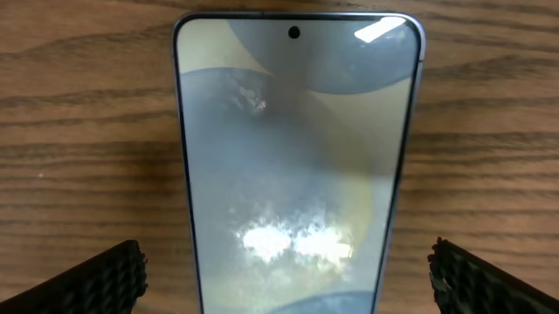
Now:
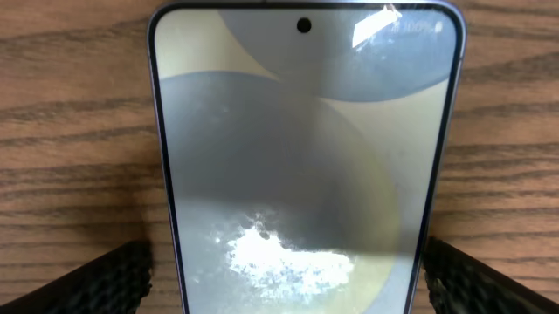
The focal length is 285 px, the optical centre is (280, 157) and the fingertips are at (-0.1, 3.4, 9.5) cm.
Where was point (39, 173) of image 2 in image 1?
[82, 147]
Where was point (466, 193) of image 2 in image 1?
[433, 174]
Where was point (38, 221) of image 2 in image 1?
[80, 186]
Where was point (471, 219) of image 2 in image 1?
[437, 197]
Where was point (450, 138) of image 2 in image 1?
[418, 126]
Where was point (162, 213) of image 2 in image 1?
[179, 183]
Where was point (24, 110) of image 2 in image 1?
[74, 96]
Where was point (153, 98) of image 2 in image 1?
[174, 89]
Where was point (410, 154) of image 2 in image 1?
[380, 137]
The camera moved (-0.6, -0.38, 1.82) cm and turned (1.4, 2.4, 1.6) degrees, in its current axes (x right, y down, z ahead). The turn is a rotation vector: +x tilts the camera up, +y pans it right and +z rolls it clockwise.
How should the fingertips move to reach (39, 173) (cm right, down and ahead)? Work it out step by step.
Same point in image 1: (82, 147)
Lens distortion: small
Corrected for the turn = (82, 147) rotated by (-1.4, -2.4, -1.6) degrees = (64, 160)
Parallax in x = 64 - 39 = 25 px
Pixels from centre = 64 - 280 = -216 px
Depth = (focal length * move right - pixels from centre * move ahead) / parallax = (285 * (-0.6) - (-216) * 1.82) / 25 = (-171 - (-393.12)) / 25 = 222.12 / 25 = 8.9 cm
Right of the camera = (x - centre x) * depth / focal length = (39 - 280) * 8.9 / 285 = -7.5 cm
Down from the camera = (y - centre y) * depth / focal length = (173 - 157) * 8.9 / 285 = 0.5 cm
Offset = (right, down, depth) - fingertips = (-7.5, 0.5, 8.9) - (-0.1, 3.4, 9.5) = (-7.4, -2.9, -0.6) cm
If I closed now, would that point be between the fingertips? no
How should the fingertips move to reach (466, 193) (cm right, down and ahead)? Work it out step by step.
Same point in image 1: (433, 174)
Lens distortion: small
Corrected for the turn = (433, 174) rotated by (-1.4, -2.4, -1.6) degrees = (419, 177)
Parallax in x = 419 - 466 = -47 px
Pixels from centre = 419 - 280 = 139 px
Depth = (focal length * move right - pixels from centre * move ahead) / parallax = (285 * (-0.6) - 139 * 1.82) / (-47) = (-171 - 252.98) / (-47) = -423.98 / (-47) = 9.0 cm
Right of the camera = (x - centre x) * depth / focal length = (466 - 280) * 9.0 / 285 = 5.9 cm
Down from the camera = (y - centre y) * depth / focal length = (193 - 157) * 9.0 / 285 = 1.1 cm
Offset = (right, down, depth) - fingertips = (5.9, 1.1, 9.0) - (-0.1, 3.4, 9.5) = (6.0, -2.3, -0.5) cm
If I closed now, would that point be between the fingertips? no
